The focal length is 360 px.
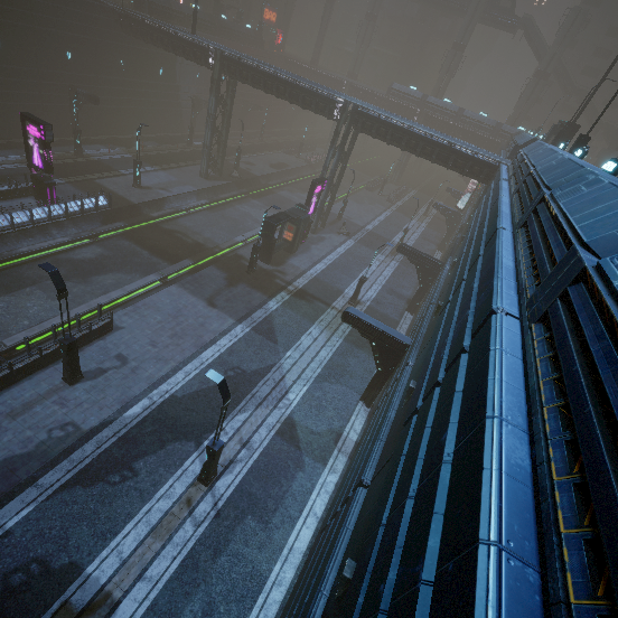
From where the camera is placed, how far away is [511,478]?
3314mm

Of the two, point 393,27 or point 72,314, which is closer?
point 72,314

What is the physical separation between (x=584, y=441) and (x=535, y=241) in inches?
244

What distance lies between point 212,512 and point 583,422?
13.5 meters

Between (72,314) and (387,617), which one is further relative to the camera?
(72,314)

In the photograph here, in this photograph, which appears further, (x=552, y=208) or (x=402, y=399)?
(x=402, y=399)

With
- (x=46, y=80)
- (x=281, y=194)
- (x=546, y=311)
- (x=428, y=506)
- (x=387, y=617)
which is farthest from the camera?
(x=281, y=194)

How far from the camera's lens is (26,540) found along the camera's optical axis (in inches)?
431

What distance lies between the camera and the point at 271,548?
1297 centimetres

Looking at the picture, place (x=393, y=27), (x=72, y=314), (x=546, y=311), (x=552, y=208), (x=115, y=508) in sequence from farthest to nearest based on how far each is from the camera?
(x=393, y=27), (x=72, y=314), (x=115, y=508), (x=552, y=208), (x=546, y=311)

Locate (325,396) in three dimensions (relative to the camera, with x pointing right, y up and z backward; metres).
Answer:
(0.88, -4.84, -19.66)

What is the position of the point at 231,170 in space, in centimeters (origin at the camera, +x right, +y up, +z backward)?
(-968, 1712, -4442)

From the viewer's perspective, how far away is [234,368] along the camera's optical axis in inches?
756

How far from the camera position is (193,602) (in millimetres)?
11061

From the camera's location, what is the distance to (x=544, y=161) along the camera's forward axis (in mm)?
14976

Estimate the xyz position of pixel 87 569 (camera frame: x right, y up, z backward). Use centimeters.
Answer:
(-691, -812, -1088)

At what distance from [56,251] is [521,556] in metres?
28.6

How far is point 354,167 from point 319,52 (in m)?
20.9

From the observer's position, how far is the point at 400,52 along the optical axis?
76.4m

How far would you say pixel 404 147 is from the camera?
29.6 metres

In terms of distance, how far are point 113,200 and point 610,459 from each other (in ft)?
112

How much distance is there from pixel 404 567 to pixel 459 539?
3.73 feet

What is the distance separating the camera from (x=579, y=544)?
2565mm
